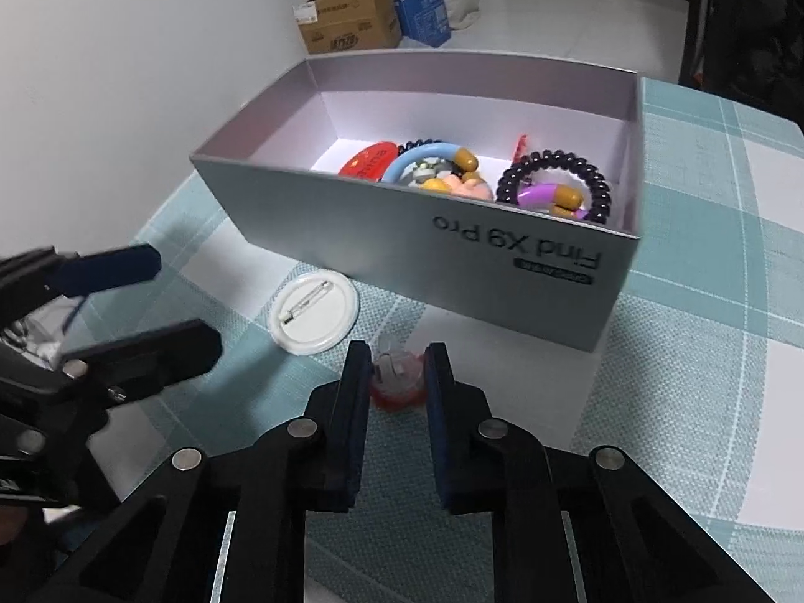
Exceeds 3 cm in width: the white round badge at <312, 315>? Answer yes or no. Yes.
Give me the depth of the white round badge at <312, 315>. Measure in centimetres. Around 15.9 cm.
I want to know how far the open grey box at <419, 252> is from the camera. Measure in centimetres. Around 12.4 cm.
